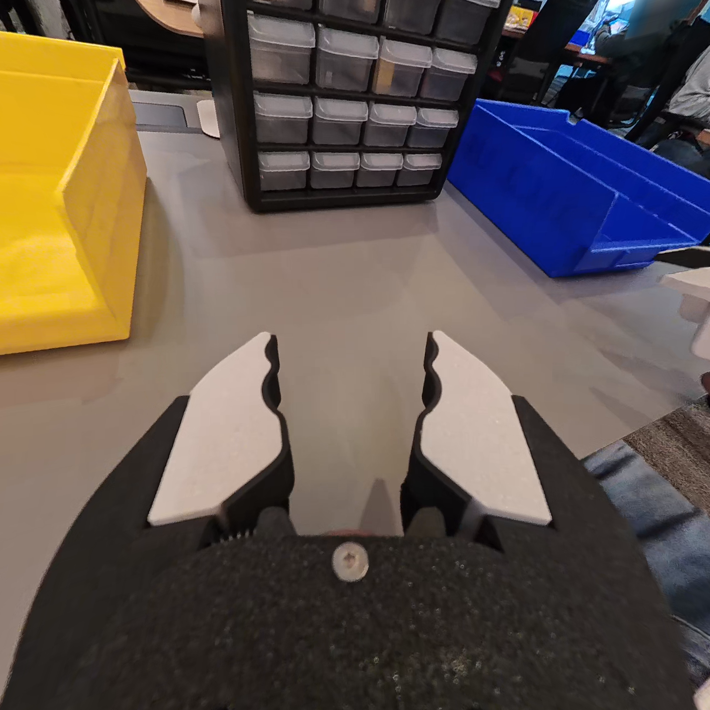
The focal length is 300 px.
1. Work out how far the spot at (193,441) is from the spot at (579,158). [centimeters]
65.8 centimeters
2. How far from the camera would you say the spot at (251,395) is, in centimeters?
9.0 centimeters
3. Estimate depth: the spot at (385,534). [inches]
6.5 inches
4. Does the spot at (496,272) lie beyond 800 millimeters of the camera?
no
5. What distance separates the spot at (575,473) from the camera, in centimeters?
6.7 centimeters
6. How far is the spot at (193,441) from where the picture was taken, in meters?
0.075 meters
